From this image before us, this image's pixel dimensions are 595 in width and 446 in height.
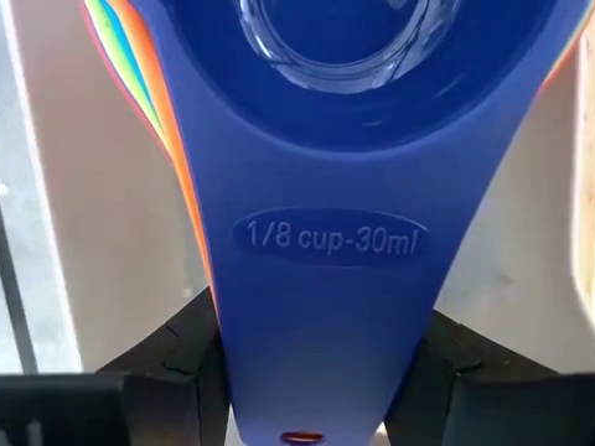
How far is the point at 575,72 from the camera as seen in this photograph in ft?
0.470

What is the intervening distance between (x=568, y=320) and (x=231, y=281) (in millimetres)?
150

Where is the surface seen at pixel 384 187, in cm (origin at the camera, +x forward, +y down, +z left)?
(5.7, -0.5, -1.2)

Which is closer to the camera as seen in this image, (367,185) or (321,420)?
(367,185)

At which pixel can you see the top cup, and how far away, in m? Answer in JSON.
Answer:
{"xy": [362, 74], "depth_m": 0.059}

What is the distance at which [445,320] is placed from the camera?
3.06 inches

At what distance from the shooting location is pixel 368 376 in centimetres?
7.7

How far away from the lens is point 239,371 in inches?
3.02

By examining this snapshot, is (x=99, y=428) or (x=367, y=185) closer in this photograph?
(x=99, y=428)

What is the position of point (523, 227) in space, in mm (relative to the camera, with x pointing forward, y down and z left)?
(156, 2, -84)

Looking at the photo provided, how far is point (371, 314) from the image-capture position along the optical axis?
0.068 m

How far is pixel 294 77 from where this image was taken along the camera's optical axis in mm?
59

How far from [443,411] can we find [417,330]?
0.013 meters

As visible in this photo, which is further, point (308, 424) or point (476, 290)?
point (476, 290)

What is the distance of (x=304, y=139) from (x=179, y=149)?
0.057 feet

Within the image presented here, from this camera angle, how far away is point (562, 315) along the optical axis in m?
0.159

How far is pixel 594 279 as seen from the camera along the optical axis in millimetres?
154
